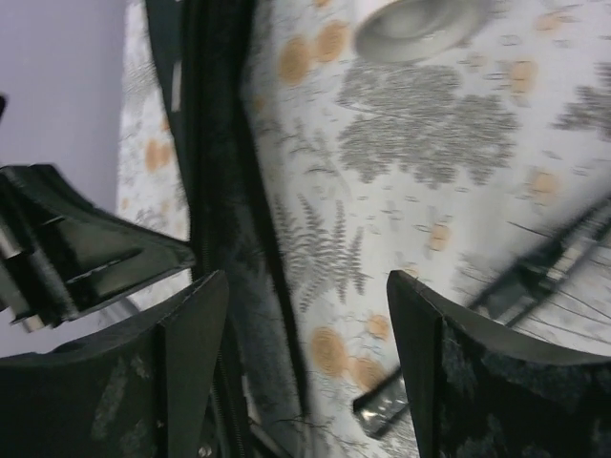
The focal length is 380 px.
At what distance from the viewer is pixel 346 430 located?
0.287 meters

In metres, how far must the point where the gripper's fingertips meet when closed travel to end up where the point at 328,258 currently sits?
0.143

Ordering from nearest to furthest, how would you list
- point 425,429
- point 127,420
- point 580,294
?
point 127,420, point 425,429, point 580,294

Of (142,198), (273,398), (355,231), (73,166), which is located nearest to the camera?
(355,231)

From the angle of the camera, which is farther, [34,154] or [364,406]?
[34,154]

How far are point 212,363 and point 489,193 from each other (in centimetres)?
16.9

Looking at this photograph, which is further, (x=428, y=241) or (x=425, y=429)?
(x=428, y=241)

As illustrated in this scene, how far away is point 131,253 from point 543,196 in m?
0.245

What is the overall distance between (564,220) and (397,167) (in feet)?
0.328

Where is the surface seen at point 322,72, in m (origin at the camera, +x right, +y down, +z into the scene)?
(0.010, -0.124, 0.287)

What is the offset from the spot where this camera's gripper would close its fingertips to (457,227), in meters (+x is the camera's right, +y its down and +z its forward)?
(0.089, -0.023, 0.071)

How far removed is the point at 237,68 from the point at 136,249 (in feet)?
0.688

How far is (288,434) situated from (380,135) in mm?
268

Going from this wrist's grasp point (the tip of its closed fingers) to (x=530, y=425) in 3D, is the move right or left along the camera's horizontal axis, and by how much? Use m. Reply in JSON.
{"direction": "right", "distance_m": 0.036}

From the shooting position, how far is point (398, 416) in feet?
0.756

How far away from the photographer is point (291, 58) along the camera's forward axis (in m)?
0.309

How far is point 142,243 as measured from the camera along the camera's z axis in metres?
0.245

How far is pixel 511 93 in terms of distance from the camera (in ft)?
0.646

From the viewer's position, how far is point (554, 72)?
18.3cm

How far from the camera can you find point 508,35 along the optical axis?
0.644 ft

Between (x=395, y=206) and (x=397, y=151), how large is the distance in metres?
0.036

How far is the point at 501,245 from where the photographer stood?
204 mm

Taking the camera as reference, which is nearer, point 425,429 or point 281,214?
point 425,429

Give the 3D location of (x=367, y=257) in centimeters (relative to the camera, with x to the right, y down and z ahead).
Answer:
(4.1, 1.7, 26.6)

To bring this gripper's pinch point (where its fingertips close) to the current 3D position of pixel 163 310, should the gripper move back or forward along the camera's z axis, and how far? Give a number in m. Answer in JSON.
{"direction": "back", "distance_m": 0.047}

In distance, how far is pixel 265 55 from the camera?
33.2 cm

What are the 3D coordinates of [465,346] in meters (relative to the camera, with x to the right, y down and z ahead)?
(0.032, 0.024, 0.077)
